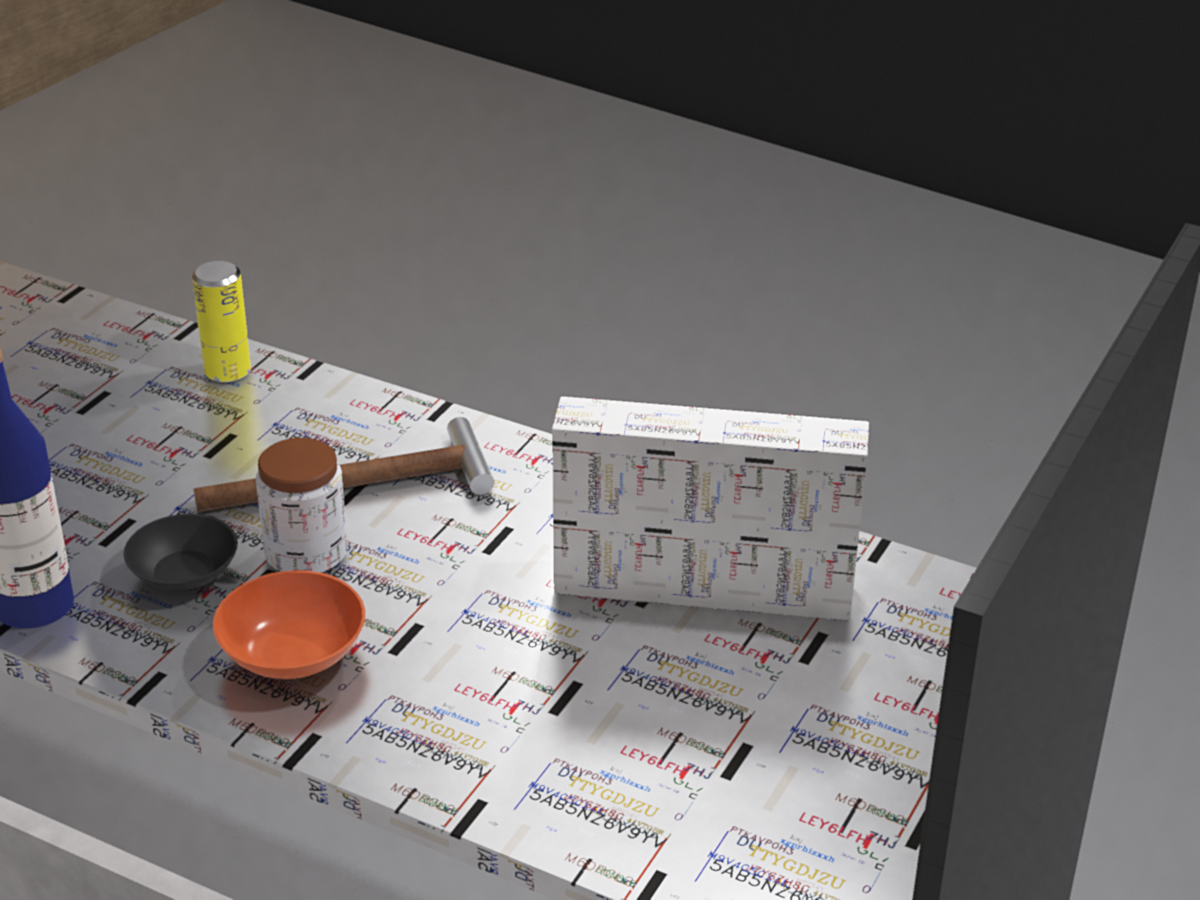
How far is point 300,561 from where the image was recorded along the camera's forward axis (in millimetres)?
2005

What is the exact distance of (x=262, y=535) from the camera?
202.5 cm

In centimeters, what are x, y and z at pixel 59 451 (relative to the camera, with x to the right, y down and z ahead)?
(-58.6, 0.2, 219.4)

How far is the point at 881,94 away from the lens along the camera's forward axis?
4.62 meters

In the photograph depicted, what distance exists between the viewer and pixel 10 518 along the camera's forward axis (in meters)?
1.88

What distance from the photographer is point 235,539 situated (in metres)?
2.02

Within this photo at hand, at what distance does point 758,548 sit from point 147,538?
61.5 cm

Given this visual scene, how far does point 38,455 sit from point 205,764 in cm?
135.7

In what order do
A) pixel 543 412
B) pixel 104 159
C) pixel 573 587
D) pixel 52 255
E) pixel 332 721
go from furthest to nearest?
pixel 104 159
pixel 52 255
pixel 543 412
pixel 573 587
pixel 332 721

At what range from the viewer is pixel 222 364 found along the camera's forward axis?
7.499 ft

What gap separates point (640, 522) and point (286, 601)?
35.2 cm

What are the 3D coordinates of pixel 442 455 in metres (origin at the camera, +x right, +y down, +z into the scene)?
(-0.167, 0.006, 2.153)

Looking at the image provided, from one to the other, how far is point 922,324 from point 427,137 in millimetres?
1367

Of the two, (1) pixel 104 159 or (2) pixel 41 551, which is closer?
(2) pixel 41 551

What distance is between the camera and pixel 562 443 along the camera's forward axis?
1.90 metres

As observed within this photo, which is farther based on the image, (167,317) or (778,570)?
(167,317)

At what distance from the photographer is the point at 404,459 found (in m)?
2.15
